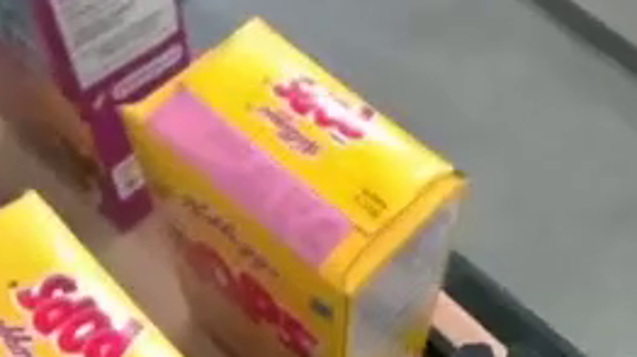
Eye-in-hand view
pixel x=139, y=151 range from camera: 20 cm.
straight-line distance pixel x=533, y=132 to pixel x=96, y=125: 132 cm.
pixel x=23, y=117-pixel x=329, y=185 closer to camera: Pixel x=329, y=185.
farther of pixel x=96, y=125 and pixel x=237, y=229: Pixel x=96, y=125.
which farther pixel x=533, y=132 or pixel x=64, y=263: Pixel x=533, y=132.
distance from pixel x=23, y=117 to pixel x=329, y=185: 17 cm.
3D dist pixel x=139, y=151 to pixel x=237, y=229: 3 cm.
